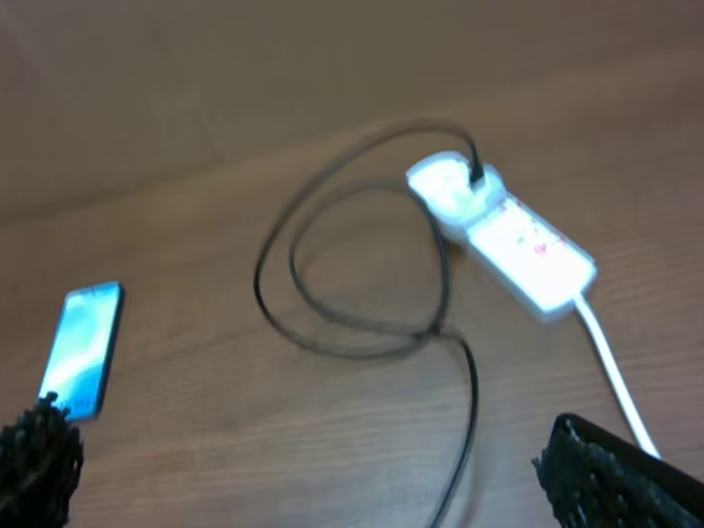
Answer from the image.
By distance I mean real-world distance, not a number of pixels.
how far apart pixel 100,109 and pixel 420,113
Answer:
40.2 cm
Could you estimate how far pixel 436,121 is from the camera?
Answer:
60.3 cm
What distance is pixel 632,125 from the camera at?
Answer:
52.8 cm
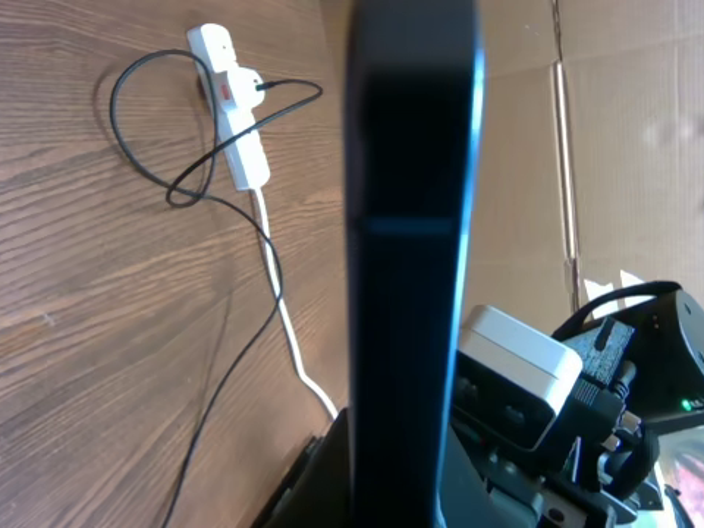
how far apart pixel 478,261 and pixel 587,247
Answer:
22.0 cm
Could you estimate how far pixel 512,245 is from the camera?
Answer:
98.6 cm
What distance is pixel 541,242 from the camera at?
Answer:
96.4 cm
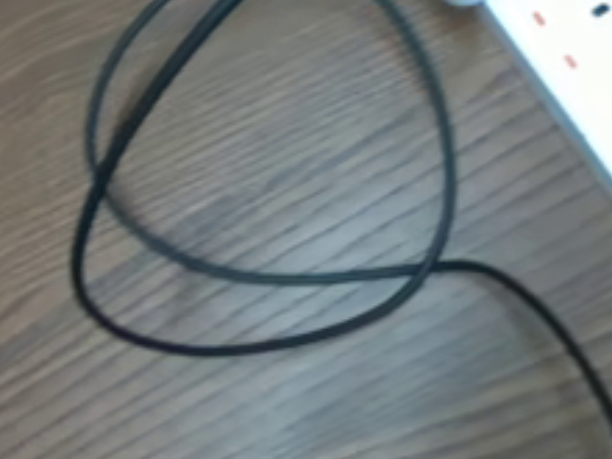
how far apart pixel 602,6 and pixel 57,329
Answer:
27.3 cm
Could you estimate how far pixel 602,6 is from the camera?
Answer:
37.4 cm
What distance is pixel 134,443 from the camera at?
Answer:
39.6 cm
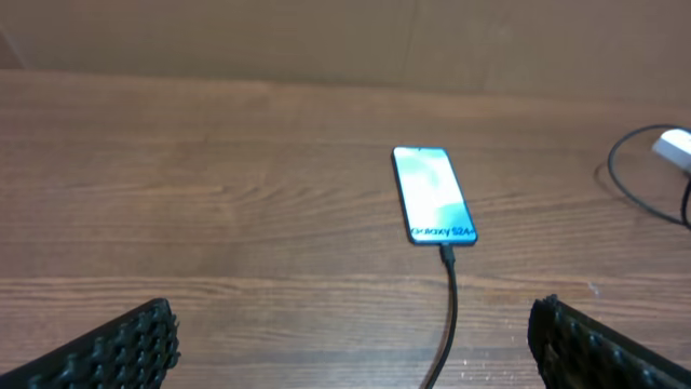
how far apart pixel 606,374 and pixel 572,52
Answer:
68.1 cm
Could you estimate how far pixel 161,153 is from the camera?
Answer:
44.4 cm
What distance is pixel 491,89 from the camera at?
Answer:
63.2 cm
